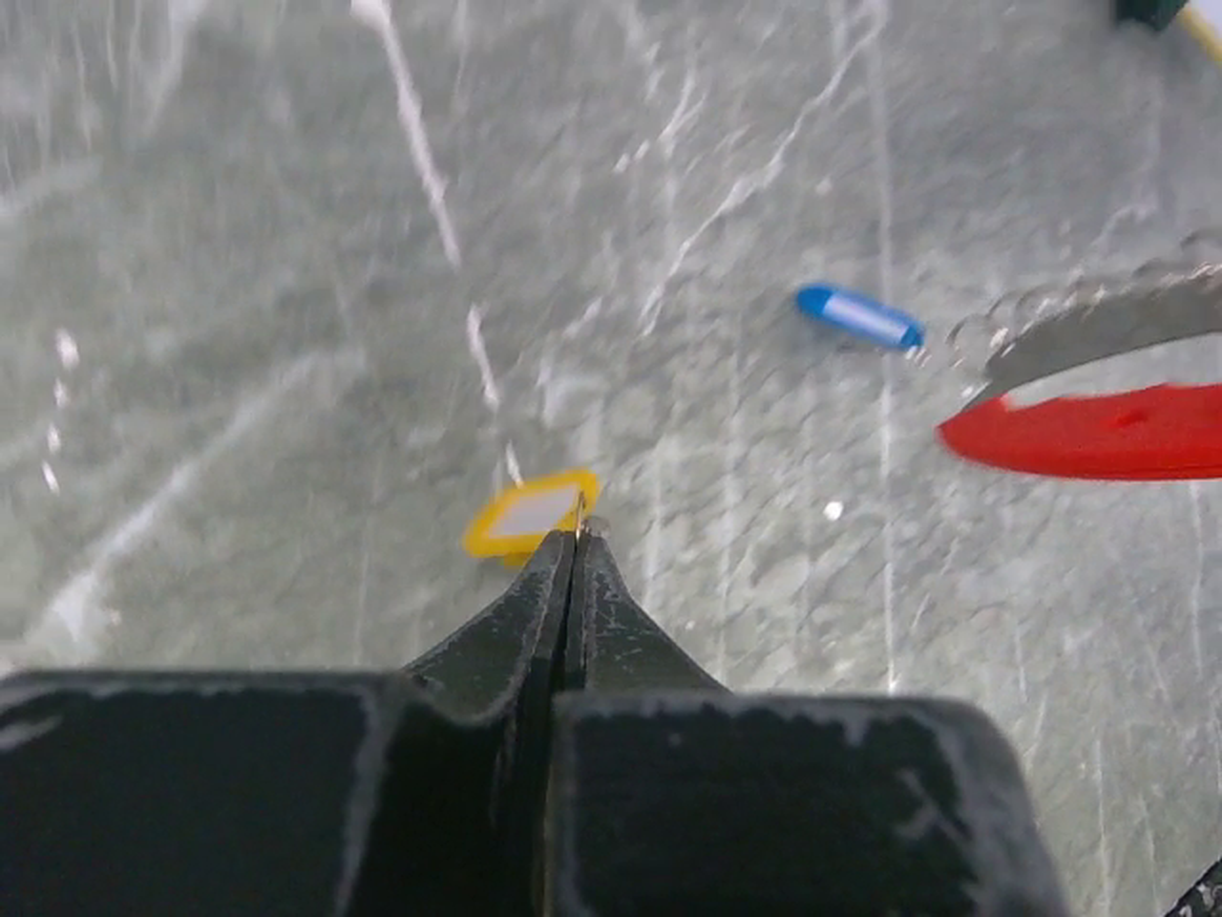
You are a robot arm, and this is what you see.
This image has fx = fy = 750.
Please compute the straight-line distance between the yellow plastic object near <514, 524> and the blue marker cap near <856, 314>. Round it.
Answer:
About 16 centimeters.
